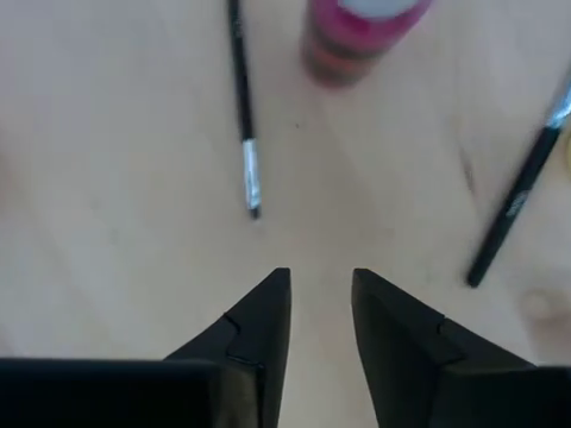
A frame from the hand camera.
- the spot at pixel (x=295, y=50) camera depth: 17 cm
- range the spot at pixel (x=380, y=341) to the spot at pixel (x=472, y=21): 16 cm
- the spot at pixel (x=325, y=259) depth estimate: 19 cm
